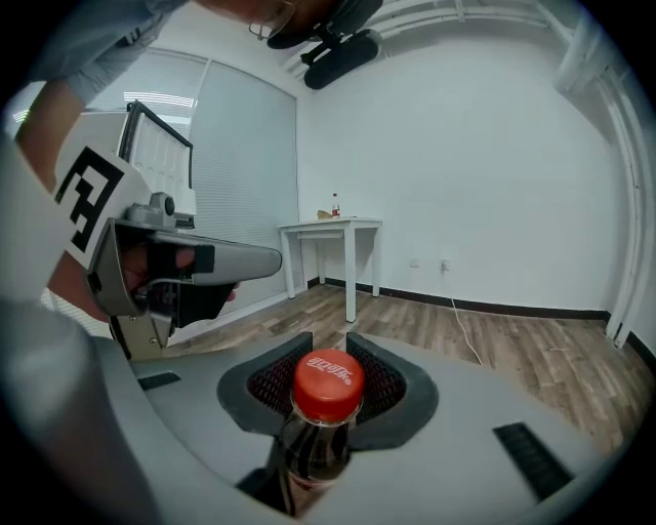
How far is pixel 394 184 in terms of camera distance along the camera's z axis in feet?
4.036

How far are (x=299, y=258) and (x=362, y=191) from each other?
97.2 cm

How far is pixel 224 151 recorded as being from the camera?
0.966 meters

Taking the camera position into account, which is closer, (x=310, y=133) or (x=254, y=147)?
(x=254, y=147)

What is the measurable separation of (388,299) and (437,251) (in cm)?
61.3

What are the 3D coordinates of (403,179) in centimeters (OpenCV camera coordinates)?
(63.5, -65.6, 117.4)

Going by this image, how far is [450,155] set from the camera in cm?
89.6

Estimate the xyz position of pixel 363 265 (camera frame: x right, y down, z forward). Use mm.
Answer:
(355, 87, 1575)

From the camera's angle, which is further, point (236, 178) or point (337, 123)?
point (337, 123)

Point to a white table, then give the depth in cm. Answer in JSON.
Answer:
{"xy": [333, 228], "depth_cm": 103.4}

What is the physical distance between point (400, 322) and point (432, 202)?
0.966 metres

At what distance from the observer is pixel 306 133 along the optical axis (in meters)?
1.558

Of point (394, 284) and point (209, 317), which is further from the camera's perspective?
point (394, 284)

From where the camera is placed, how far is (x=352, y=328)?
1008 millimetres

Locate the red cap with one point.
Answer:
[329,386]

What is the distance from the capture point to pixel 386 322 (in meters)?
1.040

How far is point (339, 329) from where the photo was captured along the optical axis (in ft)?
3.309

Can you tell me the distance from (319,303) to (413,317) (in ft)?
2.726

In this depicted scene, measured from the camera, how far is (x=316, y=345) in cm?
86.1
